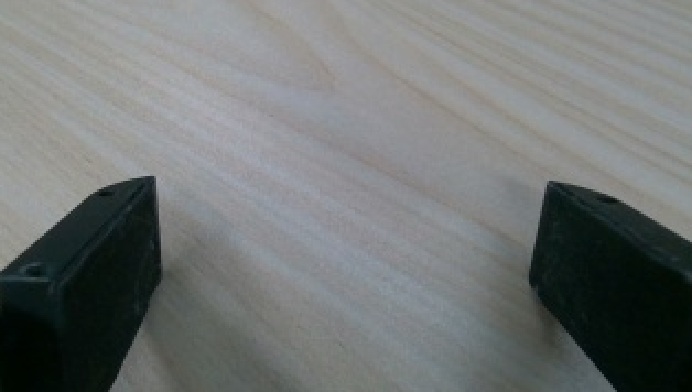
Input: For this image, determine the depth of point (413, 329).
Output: 4.0 inches
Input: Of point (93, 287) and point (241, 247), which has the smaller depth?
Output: Point (93, 287)
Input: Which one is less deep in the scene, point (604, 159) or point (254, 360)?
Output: Point (254, 360)
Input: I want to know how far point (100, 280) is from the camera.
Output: 2.5 inches
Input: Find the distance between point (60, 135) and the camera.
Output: 4.5 inches
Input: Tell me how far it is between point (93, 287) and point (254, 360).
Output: 1.7 inches
